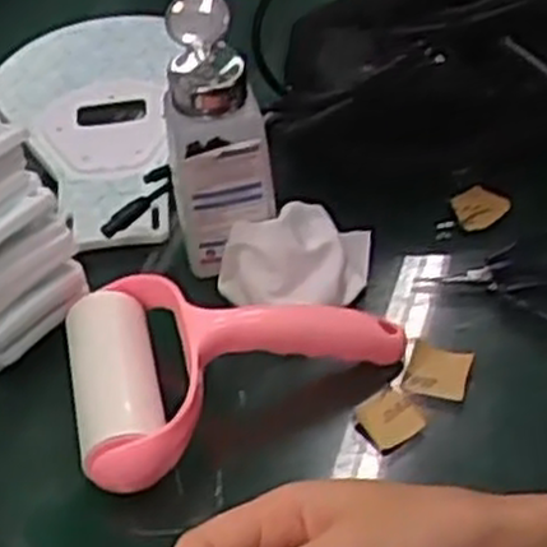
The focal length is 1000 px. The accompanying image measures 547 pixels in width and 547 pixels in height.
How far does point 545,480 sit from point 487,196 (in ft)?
0.65

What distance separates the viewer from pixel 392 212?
0.63m

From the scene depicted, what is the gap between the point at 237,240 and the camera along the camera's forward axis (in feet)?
1.85

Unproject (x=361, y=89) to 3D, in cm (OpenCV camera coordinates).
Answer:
(5.1, -10.7, 59.6)

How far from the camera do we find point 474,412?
0.52 m

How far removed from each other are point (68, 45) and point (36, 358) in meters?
0.30

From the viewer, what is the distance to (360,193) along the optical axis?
0.62 metres

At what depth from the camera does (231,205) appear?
1.846ft

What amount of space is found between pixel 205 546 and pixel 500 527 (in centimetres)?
10.0

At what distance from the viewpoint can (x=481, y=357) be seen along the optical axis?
0.54 m

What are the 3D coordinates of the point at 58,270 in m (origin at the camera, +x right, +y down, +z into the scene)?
(-0.118, -0.001, 0.550)

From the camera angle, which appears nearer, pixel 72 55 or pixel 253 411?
pixel 253 411

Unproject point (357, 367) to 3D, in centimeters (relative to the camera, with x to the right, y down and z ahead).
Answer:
(4.5, 5.1, 53.9)

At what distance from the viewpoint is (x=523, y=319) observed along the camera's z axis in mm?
559

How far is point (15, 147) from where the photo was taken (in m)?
0.50

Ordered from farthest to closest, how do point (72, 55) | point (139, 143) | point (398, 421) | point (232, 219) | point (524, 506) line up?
point (72, 55), point (139, 143), point (232, 219), point (398, 421), point (524, 506)

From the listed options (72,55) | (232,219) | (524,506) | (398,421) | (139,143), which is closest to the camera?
(524,506)

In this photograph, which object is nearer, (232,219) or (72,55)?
(232,219)

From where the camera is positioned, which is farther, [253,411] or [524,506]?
[253,411]

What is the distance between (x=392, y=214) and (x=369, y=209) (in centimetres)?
1.6

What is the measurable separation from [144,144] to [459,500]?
1.368 ft

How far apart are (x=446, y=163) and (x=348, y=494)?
0.32m

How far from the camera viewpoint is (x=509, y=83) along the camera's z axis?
61.5 cm
